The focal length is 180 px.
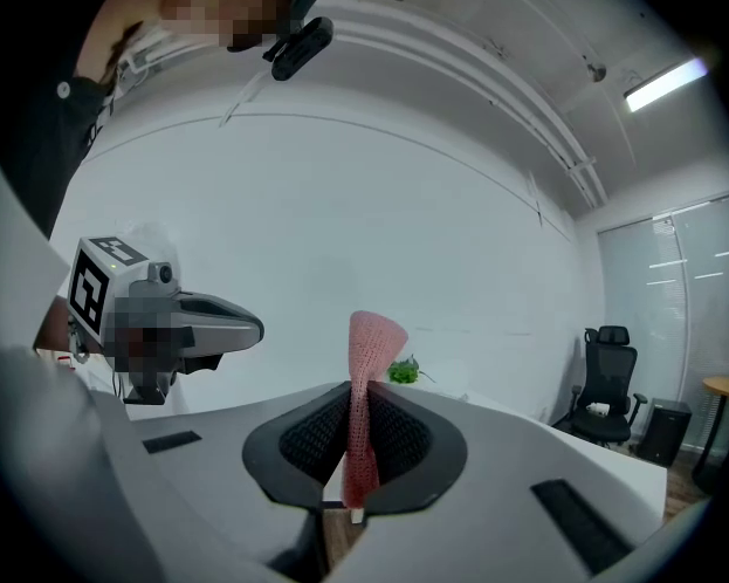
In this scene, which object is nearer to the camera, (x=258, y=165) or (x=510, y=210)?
(x=258, y=165)

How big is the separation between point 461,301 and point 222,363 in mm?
1160

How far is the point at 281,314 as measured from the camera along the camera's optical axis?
663 mm

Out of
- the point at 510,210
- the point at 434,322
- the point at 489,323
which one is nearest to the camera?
the point at 434,322

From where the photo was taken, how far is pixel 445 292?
846 millimetres

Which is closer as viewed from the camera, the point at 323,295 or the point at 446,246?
the point at 323,295

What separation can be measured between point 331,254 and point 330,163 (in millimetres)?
488

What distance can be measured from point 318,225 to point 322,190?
184 millimetres

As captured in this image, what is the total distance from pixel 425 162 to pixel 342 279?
0.897 metres

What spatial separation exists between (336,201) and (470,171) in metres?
1.036

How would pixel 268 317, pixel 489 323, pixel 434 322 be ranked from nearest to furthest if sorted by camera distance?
pixel 268 317, pixel 434 322, pixel 489 323

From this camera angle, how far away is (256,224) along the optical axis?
2.178 ft

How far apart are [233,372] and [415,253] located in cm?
97.1

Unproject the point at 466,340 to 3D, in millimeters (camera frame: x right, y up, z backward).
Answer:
(544, -261, -848)

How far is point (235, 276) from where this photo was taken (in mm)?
629

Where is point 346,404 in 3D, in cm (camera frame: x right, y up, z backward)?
(-1.0, -6.2, -8.8)

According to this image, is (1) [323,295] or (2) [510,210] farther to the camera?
(2) [510,210]

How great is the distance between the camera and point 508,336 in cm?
93.5

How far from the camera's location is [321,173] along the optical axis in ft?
2.455

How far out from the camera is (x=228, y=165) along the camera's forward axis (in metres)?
0.638

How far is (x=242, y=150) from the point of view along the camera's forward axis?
65.6 cm

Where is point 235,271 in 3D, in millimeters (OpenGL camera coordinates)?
(-528, 84, -631)

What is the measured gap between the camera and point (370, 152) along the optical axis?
82.3 centimetres
